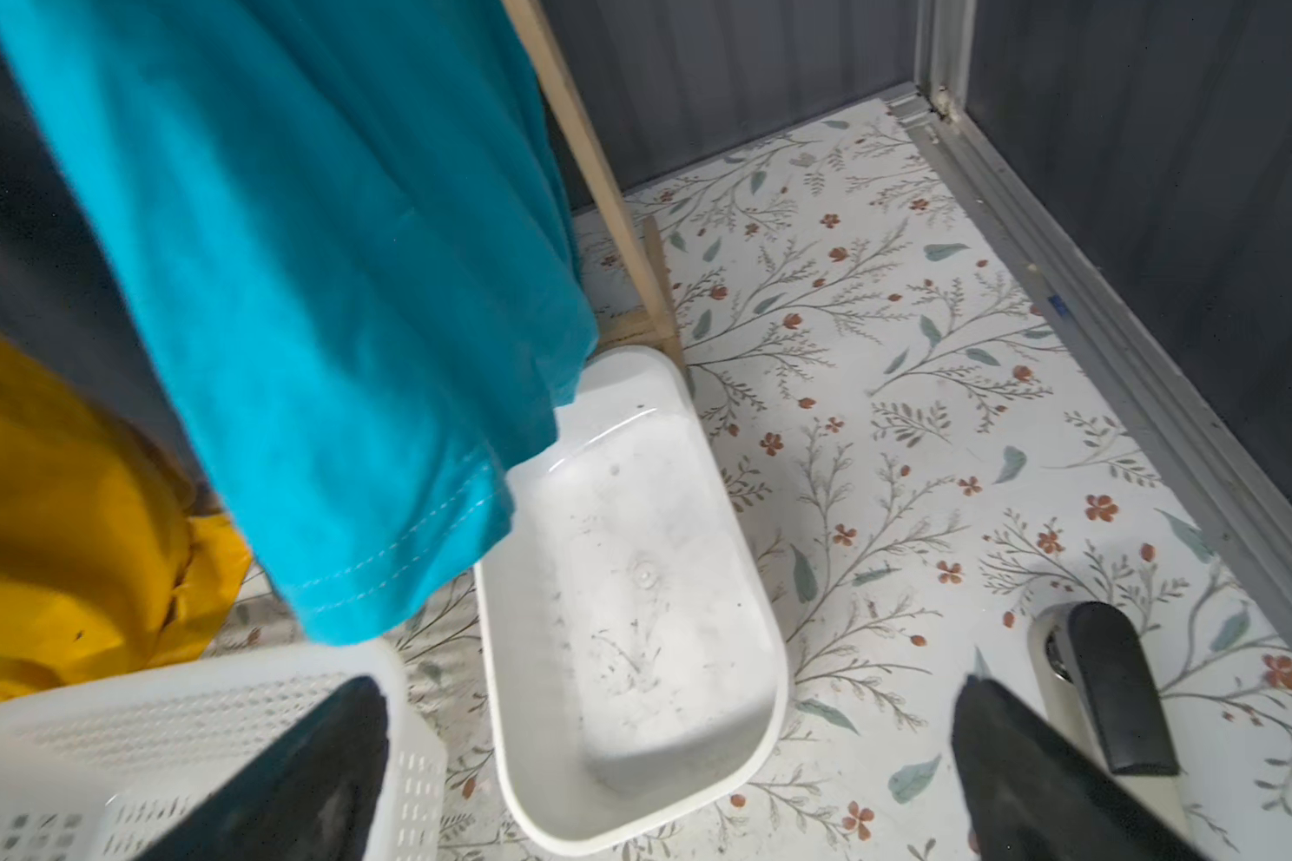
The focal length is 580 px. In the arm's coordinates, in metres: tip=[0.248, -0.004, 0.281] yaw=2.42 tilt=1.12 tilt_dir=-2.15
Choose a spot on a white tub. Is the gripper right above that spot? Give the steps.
White tub: pixel (636, 662)
Spot straight below the gripper: (819, 806)
Error right in the picture ≈ -0.102 m
Error up in the picture ≈ 0.069 m
Picture right, in the arm's axes = (cos(yaw), sin(yaw)) = (cos(2.42), sin(2.42)) = (-0.751, 0.661)
Picture up, in the arm's axes = (-sin(yaw), cos(yaw)) = (-0.661, -0.751)
Move = error right * picture right + error up * picture up = -0.102 * (-0.751, 0.661) + 0.069 * (-0.661, -0.751) = (0.031, -0.119) m
Target = tip + move = (0.248, -0.004) + (0.031, -0.119) = (0.279, -0.123) m
Distance to move = sqrt(0.031^2 + (-0.119)^2) = 0.123 m
Lined up (within 0.02 m)? 0.123 >= 0.02, so no
